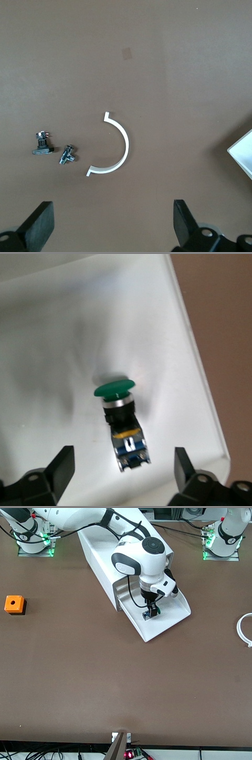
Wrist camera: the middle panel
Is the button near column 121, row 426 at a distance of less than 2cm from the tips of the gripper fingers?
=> no
